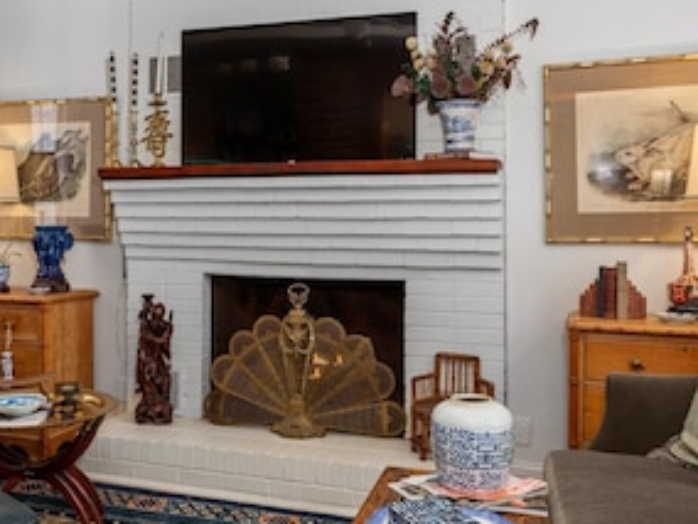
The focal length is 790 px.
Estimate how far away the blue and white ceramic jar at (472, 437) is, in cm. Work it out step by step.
Opposite edges: (472, 393), (472, 494)
True size ~ 23.4 cm
Size in pixels = 494 - 393 = 101 px
Distance from the camera = focal length * true size / size in pixels = 790 * 23.4 / 101 = 183.0 cm
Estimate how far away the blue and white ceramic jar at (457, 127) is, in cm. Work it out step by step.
Opposite edges: (460, 98), (460, 156)
True size ~ 24.9 cm
Size in pixels = 156 - 98 = 58 px
Distance from the camera = focal length * true size / size in pixels = 790 * 24.9 / 58 = 339.2 cm
